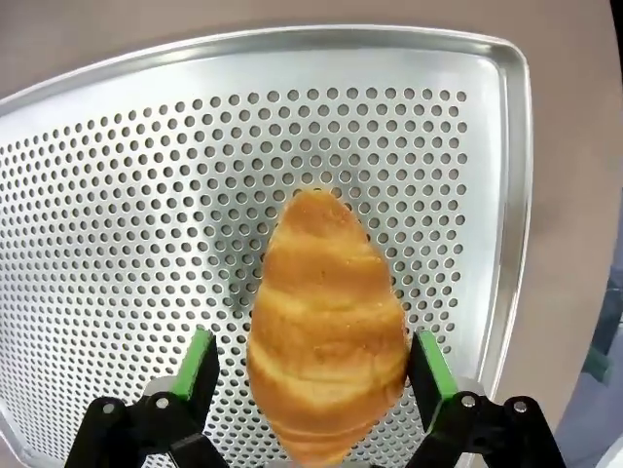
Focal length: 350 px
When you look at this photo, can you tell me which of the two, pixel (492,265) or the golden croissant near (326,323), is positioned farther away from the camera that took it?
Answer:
pixel (492,265)
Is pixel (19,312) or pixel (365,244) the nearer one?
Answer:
pixel (365,244)
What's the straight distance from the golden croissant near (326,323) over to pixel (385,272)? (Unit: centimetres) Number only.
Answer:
3.1
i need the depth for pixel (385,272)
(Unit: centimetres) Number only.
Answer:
13.1
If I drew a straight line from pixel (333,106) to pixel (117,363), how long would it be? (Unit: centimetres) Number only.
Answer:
18.0
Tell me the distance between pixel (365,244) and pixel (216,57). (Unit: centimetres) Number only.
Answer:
9.9
